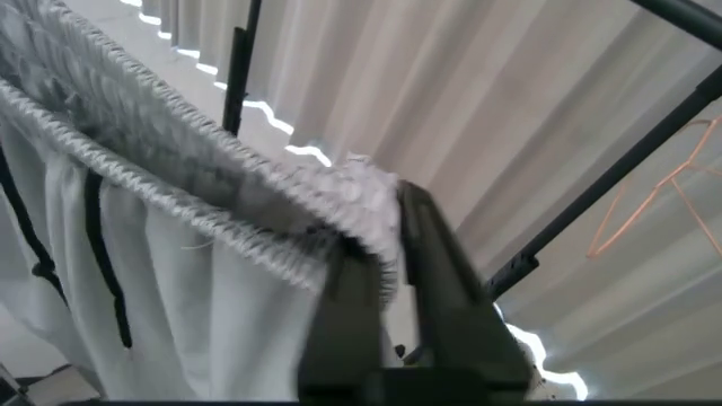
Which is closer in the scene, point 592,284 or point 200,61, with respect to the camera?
point 592,284

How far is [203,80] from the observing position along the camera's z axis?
5.915ft

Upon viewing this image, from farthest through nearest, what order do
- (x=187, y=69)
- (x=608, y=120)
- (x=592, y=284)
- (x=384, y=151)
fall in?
(x=187, y=69) > (x=384, y=151) > (x=592, y=284) > (x=608, y=120)

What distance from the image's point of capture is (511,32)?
1.027 m

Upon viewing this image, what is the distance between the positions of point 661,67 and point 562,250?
603 mm

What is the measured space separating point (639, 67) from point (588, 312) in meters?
0.807

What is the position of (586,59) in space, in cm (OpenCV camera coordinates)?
(58.9, -37.6, 94.3)

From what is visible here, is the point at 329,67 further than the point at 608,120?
Yes

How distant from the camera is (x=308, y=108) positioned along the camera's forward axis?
62.22 inches

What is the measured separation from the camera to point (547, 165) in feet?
3.644

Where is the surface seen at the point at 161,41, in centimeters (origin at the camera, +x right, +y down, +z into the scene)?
(-104.0, -84.7, 188.4)

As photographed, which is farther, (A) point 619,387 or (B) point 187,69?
(B) point 187,69

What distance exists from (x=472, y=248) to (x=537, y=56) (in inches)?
27.21

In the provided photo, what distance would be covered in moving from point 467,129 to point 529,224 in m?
0.378

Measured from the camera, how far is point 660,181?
0.960m

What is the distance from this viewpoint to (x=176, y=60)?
1.829 m

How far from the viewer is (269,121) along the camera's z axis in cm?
177.8

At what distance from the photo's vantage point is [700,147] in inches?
33.54

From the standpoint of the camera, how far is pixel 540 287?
1.301 m

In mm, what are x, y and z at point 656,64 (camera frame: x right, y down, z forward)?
(707, -331, 863)

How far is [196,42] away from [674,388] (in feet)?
7.971

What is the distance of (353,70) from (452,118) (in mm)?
440

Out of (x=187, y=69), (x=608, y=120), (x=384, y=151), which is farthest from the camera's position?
(x=187, y=69)
